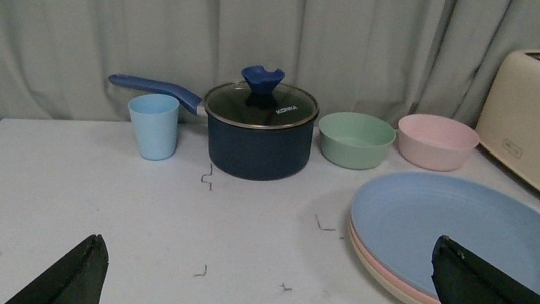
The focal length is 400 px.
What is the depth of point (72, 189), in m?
0.56
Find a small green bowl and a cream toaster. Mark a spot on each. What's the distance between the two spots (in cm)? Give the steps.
Small green bowl: at (351, 147), depth ≈ 58.7 cm
Cream toaster: at (511, 125), depth ≈ 60.0 cm
Difference in the image plane ≈ 25.1 cm
Depth difference = 60.0 - 58.7 = 1.3 cm
Distance = √(difference in the image plane² + depth difference²) = √(25.1² + 1.3²) = 25.1 cm
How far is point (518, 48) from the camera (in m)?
0.62
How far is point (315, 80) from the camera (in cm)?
65.5
